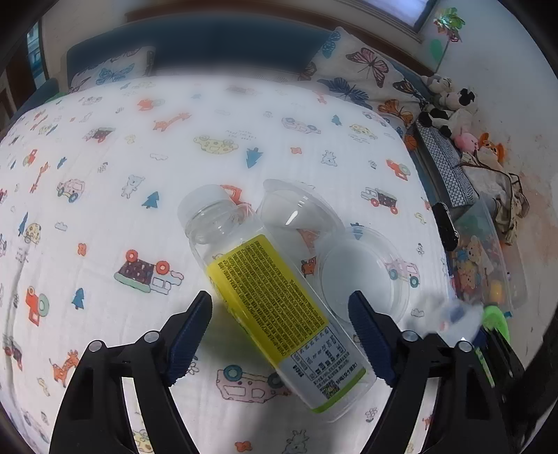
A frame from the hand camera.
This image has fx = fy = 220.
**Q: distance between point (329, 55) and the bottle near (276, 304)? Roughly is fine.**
About 996 millimeters.

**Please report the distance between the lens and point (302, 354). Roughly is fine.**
Its depth is about 93 millimeters.

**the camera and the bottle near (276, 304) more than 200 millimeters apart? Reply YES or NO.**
NO

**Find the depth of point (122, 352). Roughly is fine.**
Its depth is about 62 millimeters.

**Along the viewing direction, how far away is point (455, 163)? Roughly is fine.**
Somewhere near 666 millimeters.

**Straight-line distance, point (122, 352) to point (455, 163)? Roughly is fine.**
I get 1107 millimeters.

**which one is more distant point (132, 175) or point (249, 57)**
Point (249, 57), I'd say.

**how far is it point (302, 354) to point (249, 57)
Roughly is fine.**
~1098 millimeters

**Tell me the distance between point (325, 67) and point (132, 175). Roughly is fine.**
They're about 909 millimeters apart.

